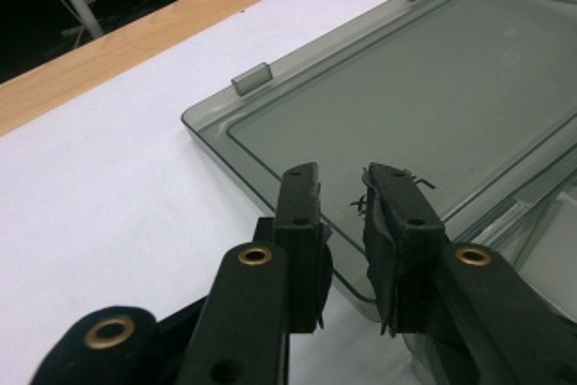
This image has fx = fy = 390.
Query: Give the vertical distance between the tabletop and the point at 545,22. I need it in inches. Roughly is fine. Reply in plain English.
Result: It's 0 inches up.
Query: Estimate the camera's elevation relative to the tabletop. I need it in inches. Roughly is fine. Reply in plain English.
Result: The camera is at 5 inches.
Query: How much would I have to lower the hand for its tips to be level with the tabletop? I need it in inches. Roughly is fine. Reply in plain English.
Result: I'd estimate 1 inch.
